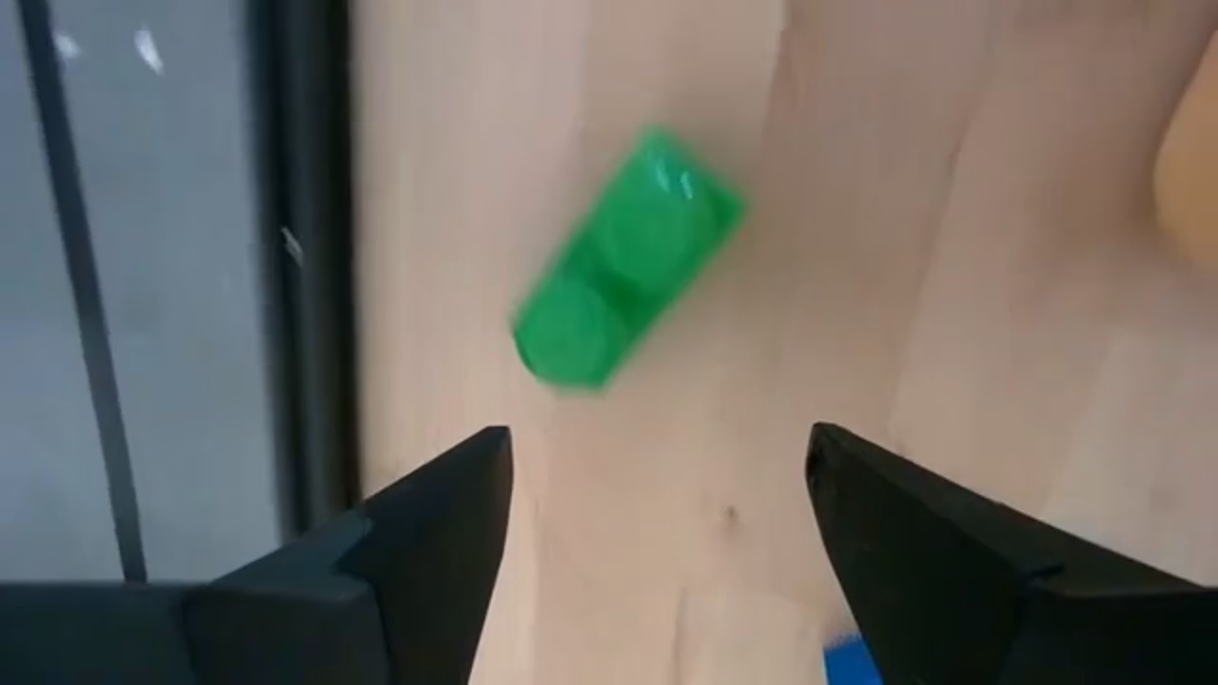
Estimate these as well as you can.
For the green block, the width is 0.03 m.
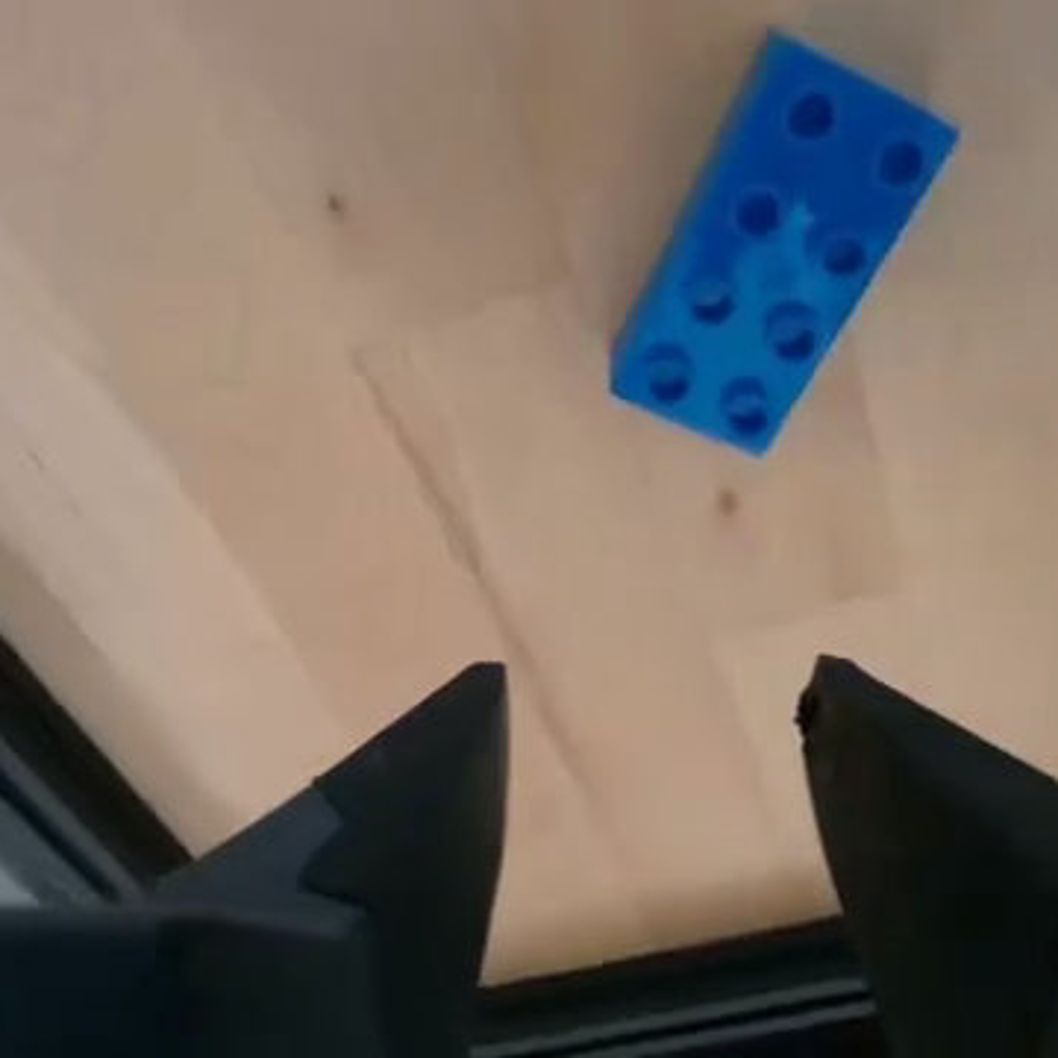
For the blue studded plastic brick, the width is 0.03 m.
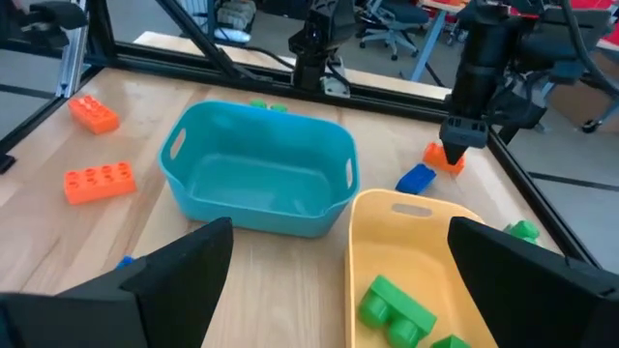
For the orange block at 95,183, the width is 0.04 m.
